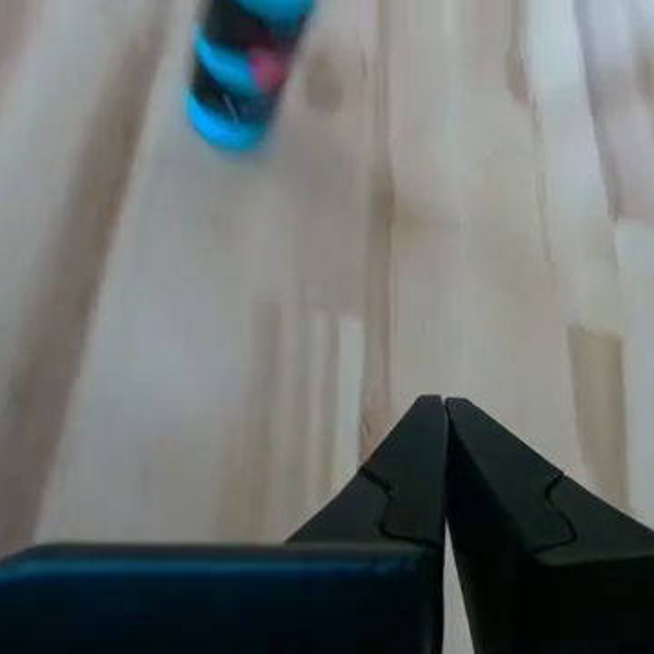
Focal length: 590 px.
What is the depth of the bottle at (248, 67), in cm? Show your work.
Physical span ~ 3.1 cm
Edge pixels: (193, 48), (285, 81)
Apparent span = sqrt((285 - 193)**2 + (81 - 48)**2) = 98 px
Distance = focal length * physical span / apparent span = 590 * 3.1 / 98 = 18.7 cm
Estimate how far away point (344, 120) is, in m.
0.253
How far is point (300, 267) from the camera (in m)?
0.216
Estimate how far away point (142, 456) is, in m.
0.170
